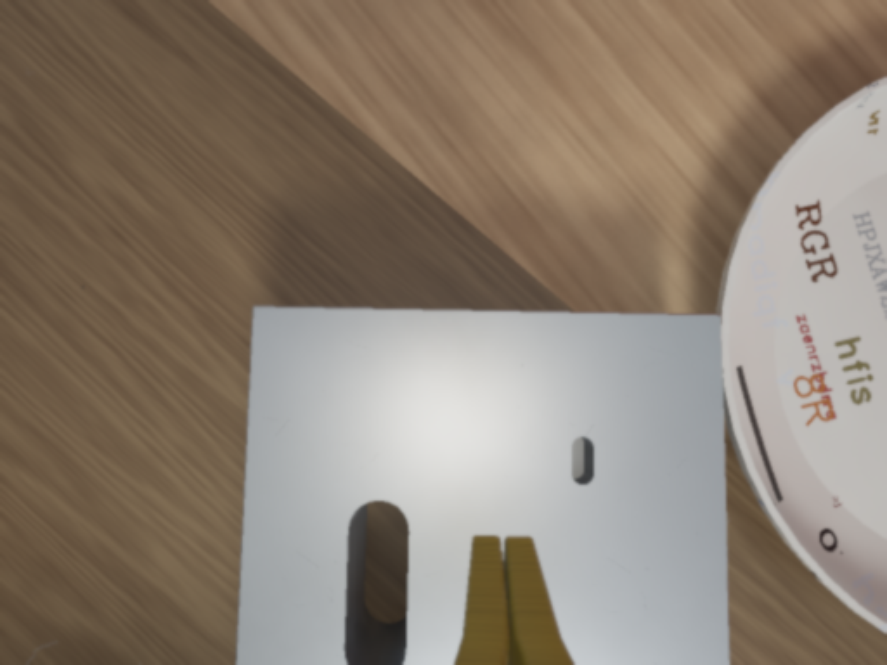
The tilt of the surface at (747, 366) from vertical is 66°.
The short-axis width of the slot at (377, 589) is 1.5 cm.
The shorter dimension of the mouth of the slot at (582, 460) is 0.6 cm.
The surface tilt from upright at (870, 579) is 62°.
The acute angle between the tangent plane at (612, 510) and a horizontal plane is 0°.
